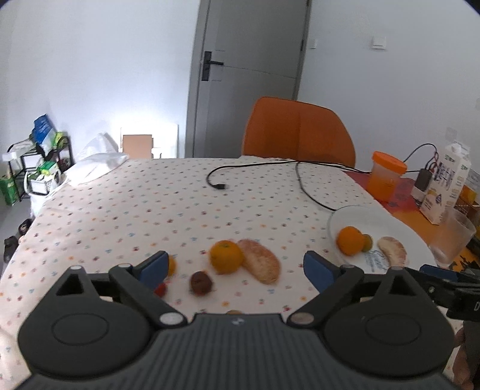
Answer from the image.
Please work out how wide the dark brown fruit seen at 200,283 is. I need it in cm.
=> 2.5
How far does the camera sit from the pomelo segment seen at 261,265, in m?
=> 0.254
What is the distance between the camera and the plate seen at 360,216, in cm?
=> 34.8
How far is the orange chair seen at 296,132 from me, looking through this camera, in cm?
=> 80.4
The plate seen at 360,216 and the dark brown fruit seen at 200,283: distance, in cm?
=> 29.0
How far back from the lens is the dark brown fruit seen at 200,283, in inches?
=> 8.5
